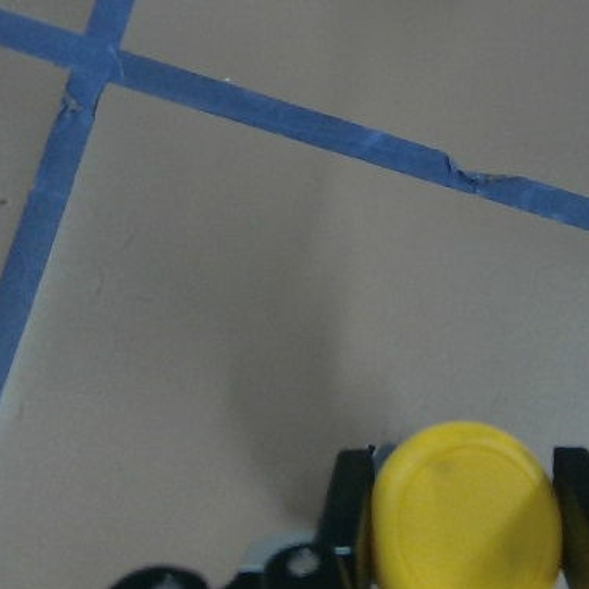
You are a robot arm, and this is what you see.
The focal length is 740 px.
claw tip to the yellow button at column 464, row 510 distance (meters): 0.011
